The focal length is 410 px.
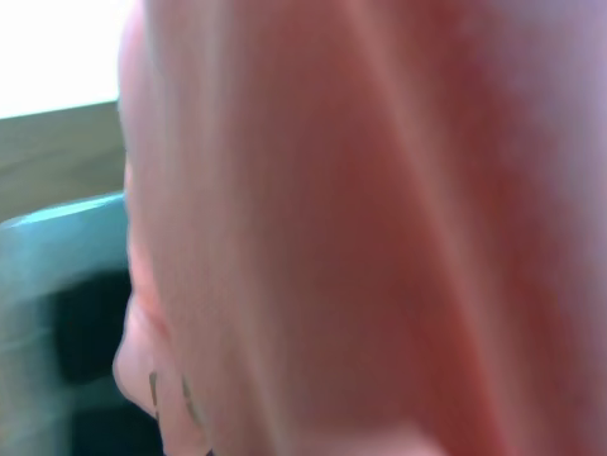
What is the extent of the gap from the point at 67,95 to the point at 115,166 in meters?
0.113

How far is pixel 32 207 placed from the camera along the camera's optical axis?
0.429m

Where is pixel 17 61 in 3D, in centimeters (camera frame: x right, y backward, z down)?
(-30.0, -43.7, -17.4)

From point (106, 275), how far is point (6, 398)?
149mm

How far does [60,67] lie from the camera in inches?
18.23

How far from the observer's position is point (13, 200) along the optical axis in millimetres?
428

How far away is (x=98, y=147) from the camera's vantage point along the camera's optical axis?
0.480 metres

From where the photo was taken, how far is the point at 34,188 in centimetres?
44.1

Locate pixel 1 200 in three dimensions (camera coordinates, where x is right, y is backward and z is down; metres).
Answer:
(-0.307, -0.426, -0.028)

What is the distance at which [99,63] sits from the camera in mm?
478

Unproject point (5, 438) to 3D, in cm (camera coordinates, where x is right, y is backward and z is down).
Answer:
(-23.2, -32.5, 16.4)

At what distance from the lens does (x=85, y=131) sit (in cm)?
48.9

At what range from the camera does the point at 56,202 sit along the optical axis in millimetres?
438

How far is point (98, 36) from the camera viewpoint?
0.452m
